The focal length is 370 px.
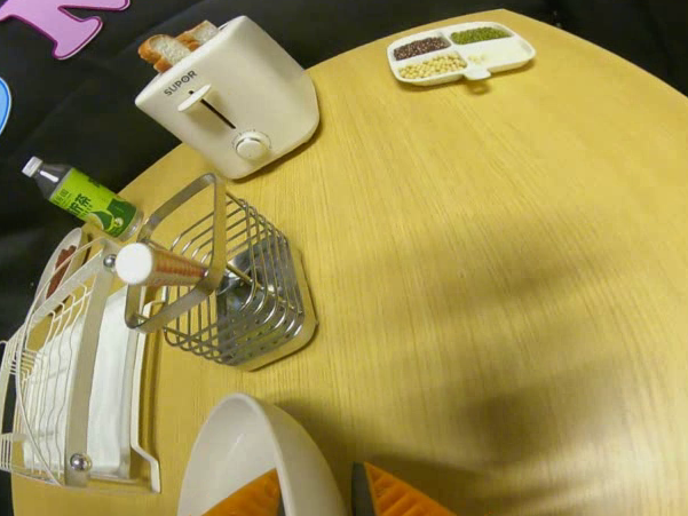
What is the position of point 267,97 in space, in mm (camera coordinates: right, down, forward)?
(-69, -179, 324)

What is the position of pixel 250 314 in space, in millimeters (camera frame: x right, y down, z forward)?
(-59, 39, 229)

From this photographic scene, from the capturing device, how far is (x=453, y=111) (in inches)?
12.23

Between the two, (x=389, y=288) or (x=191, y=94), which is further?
(x=191, y=94)

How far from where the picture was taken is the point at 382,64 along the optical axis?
1.415 ft

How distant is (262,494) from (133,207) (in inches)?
21.34

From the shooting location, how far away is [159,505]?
0.22 metres

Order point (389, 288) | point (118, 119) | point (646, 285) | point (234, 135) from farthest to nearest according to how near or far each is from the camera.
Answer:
point (118, 119)
point (234, 135)
point (389, 288)
point (646, 285)

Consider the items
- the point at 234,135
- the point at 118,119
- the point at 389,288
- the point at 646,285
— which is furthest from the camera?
the point at 118,119

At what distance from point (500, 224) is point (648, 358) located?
0.423 ft

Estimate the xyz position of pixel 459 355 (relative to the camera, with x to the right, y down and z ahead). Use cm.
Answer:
(6.3, 5.8, 19.0)

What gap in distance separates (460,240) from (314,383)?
0.459ft

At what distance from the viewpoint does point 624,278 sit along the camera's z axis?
16.6cm

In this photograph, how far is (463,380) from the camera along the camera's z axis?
0.18 metres

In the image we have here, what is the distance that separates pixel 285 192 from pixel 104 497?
0.41 metres

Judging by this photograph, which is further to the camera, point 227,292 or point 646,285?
point 227,292

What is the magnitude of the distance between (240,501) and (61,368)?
1.610ft

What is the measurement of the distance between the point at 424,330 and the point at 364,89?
34.4 centimetres

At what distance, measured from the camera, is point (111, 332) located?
365 millimetres

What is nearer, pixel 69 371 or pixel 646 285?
pixel 646 285

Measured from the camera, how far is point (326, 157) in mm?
357

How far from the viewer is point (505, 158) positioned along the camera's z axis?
0.25 metres

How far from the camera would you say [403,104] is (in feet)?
1.16
